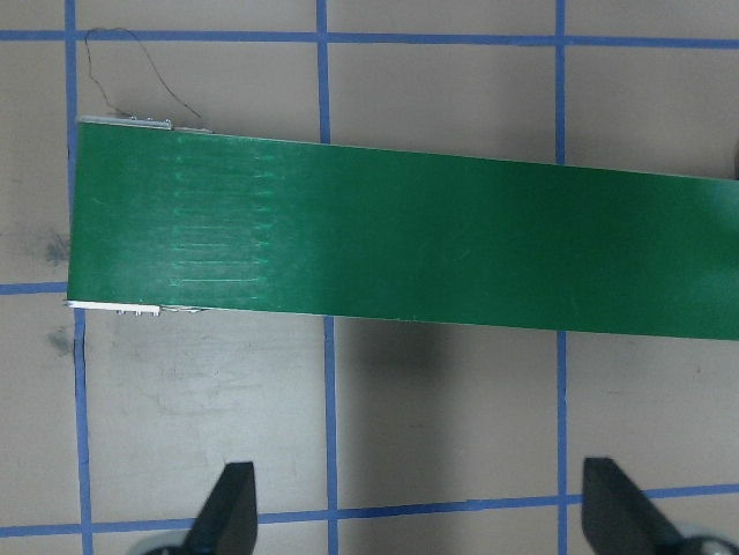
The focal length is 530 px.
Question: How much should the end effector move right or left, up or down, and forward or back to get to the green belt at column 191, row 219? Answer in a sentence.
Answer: It needs 16.8 cm left, 7.7 cm up and 30.6 cm forward.

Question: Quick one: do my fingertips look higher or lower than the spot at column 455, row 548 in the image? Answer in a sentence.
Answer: In the image, the fingertips appear higher than the spot at column 455, row 548.

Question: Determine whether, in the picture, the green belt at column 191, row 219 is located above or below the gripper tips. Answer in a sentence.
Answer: In the picture, the green belt at column 191, row 219 is above the gripper tips.

